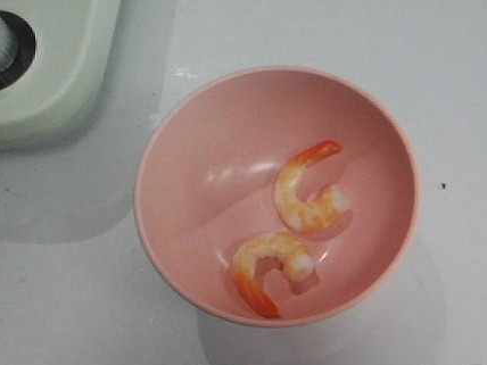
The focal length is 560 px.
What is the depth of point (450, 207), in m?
0.327
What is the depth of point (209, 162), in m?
0.303
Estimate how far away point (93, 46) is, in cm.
29.8
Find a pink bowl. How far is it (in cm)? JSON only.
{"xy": [215, 156], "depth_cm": 30.5}
